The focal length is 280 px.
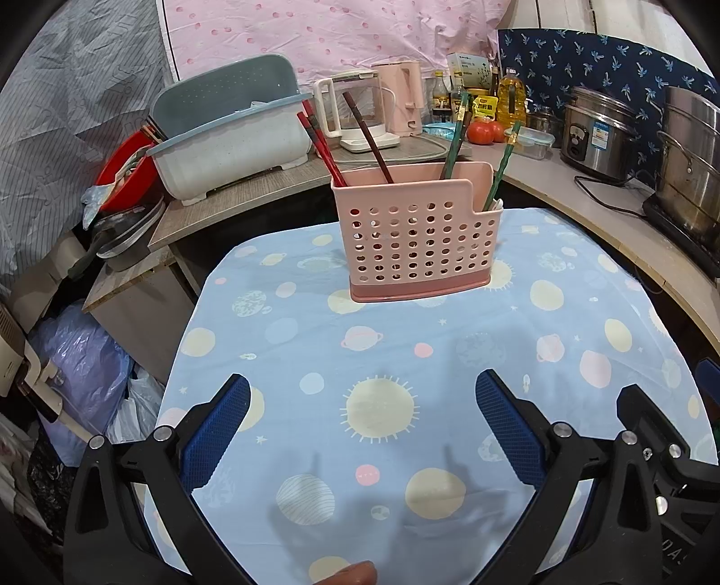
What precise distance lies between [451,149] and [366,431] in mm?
299

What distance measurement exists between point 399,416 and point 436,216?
19.6cm

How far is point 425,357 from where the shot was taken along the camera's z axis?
270 mm

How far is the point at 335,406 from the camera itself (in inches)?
9.53

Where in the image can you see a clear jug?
[372,99]

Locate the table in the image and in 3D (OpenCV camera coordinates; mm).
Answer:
(450,360), at (91, 69, 263)

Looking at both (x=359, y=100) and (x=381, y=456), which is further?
(x=359, y=100)

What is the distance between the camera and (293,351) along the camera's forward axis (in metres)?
0.295

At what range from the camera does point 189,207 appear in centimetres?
54.9

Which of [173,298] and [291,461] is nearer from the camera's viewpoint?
[291,461]

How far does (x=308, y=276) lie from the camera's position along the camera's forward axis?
38.9cm

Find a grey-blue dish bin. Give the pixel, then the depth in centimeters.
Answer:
[234, 144], 50.0 centimeters

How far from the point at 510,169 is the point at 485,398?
66.4 cm

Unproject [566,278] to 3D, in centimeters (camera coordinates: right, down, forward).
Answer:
(29.8, -2.0, 32.1)

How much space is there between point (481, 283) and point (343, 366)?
0.665 ft

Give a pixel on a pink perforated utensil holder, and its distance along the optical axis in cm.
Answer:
(416,234), 27.9 cm

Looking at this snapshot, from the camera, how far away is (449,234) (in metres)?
0.281

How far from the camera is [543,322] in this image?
0.903 feet

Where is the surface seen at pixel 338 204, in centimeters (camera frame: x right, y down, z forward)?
(-2.1, -8.5, 26.1)

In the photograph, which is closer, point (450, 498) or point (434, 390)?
point (450, 498)

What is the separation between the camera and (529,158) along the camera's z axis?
62.7 cm
